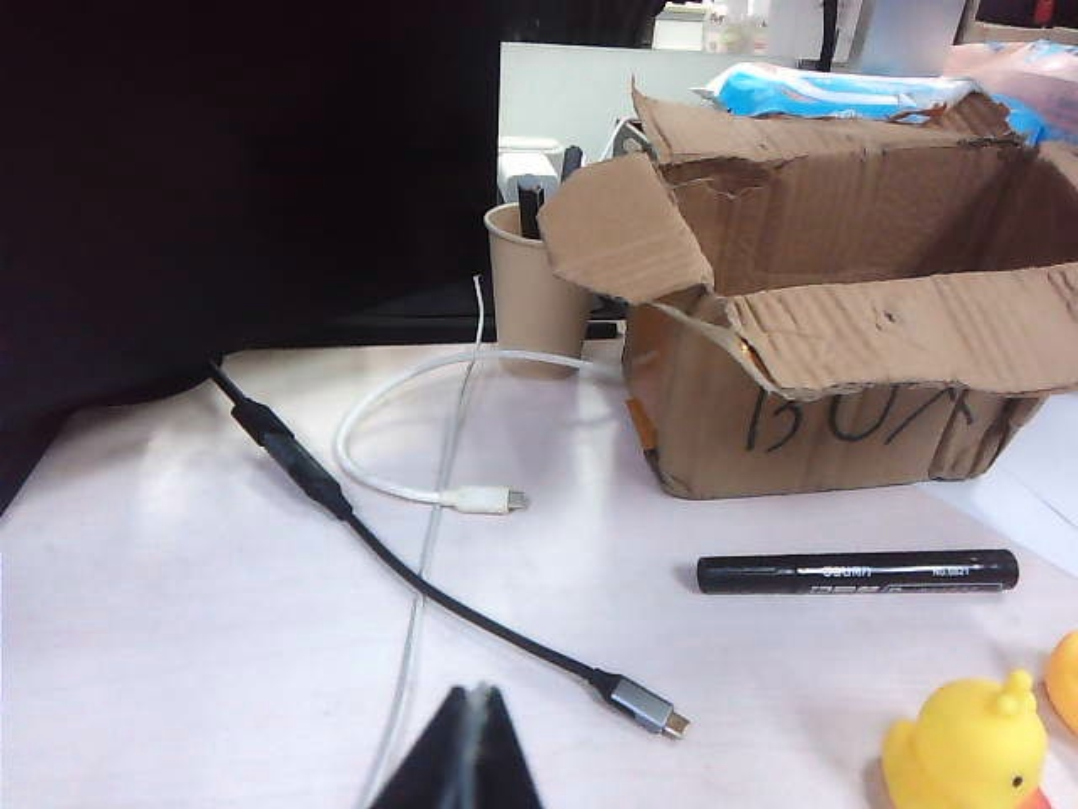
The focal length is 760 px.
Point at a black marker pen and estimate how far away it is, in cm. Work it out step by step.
Location: (858, 572)
Edges: (696, 574), (1018, 570)
Apparent span = √((1018 − 696)² + (574 − 570)²) = 322 px
Actual span ≈ 14.0 cm
Depth = focal length × actual span ÷ apparent span = 760 × 14.0 ÷ 322 = 33.0 cm
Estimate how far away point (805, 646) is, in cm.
30.3
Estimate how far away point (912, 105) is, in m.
0.47
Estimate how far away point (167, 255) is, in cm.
33.3
